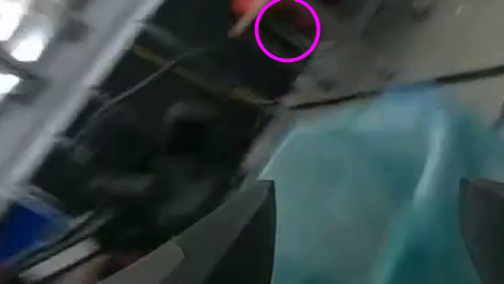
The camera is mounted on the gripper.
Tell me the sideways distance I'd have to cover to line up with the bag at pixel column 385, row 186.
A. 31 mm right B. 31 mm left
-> A
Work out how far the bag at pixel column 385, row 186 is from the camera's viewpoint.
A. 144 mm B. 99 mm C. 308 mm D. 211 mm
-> C
